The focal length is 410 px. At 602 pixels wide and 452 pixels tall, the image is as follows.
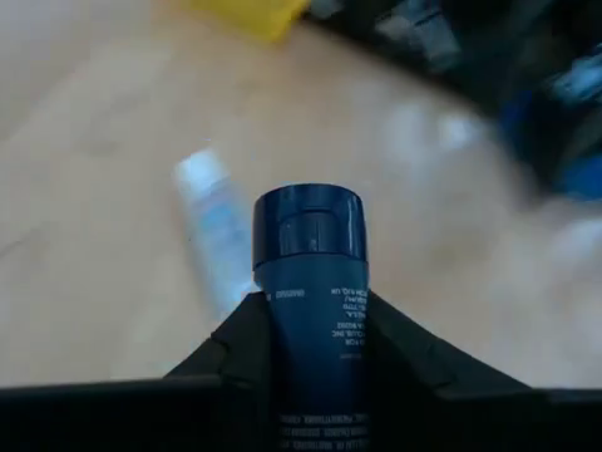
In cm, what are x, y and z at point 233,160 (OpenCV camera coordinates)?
(-4.3, -4.1, 25.4)

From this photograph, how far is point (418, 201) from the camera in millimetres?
313

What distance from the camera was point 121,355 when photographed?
0.153m

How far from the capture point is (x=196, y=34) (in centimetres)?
33.6

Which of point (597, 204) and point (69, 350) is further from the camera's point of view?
point (597, 204)

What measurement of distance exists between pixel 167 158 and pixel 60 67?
9.4 centimetres

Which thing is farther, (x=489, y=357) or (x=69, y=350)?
(x=489, y=357)

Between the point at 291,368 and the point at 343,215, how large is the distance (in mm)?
35

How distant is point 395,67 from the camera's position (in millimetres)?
474

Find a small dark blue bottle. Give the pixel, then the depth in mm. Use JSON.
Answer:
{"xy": [309, 289], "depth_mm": 84}

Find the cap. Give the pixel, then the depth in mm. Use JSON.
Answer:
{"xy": [309, 224], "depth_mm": 89}

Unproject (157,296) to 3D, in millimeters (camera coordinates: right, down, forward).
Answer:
(-63, 31, 175)

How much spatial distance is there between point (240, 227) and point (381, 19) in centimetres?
36.9

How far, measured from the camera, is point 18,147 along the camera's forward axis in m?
0.192

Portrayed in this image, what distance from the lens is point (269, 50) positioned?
0.370 metres

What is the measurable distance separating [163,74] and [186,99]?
0.094ft

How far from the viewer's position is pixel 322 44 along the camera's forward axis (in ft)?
1.414

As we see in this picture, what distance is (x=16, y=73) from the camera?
22.2cm

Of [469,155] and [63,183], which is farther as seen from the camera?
[469,155]
